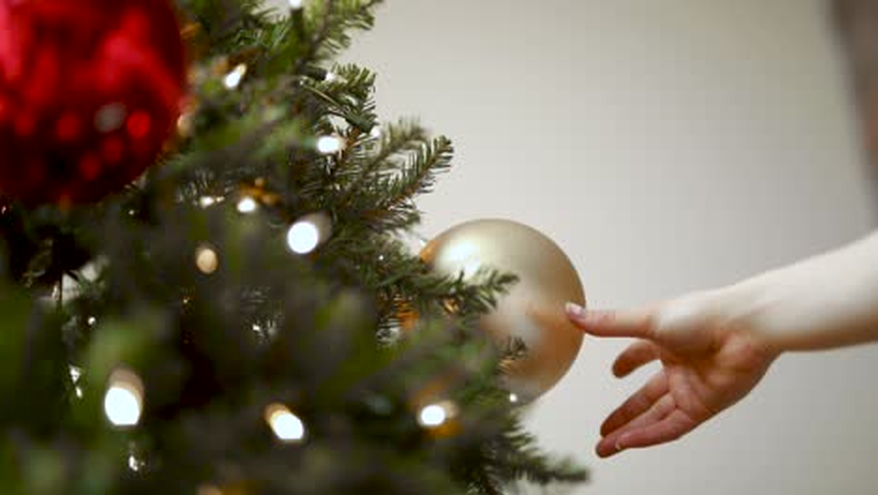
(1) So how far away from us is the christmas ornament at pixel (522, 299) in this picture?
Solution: 1104 mm.
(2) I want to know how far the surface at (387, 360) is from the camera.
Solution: 732 mm.
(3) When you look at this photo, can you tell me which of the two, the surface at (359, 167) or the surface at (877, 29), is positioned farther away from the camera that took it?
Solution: The surface at (359, 167).
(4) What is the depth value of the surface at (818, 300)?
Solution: 1118 mm.
